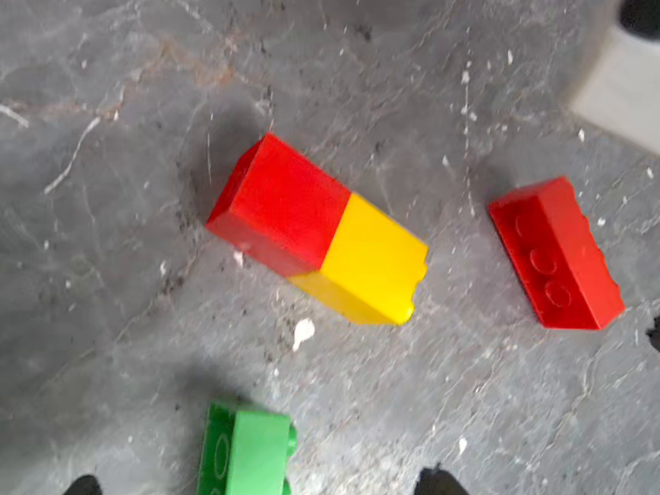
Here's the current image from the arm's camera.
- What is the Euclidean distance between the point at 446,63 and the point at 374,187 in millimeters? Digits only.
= 81
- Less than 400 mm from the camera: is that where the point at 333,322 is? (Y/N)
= Y
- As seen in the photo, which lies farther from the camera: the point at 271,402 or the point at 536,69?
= point at 536,69
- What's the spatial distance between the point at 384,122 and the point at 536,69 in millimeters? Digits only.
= 114
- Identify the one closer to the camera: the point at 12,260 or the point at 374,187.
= point at 12,260
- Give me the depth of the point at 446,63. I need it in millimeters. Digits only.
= 267
